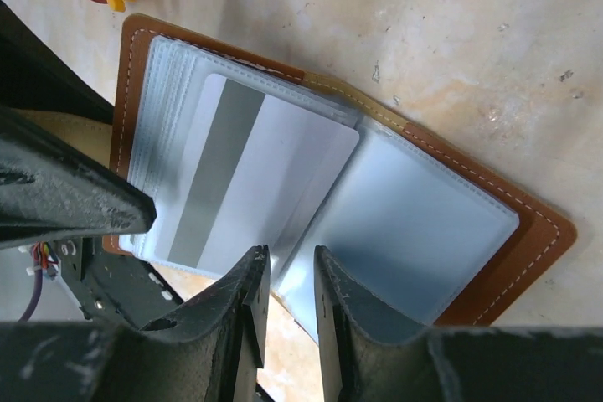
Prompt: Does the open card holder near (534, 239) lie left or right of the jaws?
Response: From what I can see, right.

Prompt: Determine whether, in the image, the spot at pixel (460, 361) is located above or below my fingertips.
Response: In the image, the spot at pixel (460, 361) is below the fingertips.

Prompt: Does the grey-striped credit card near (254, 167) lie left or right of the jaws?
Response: From what I can see, left.

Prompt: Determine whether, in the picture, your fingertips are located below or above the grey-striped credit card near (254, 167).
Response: In the picture, the fingertips are below the grey-striped credit card near (254, 167).

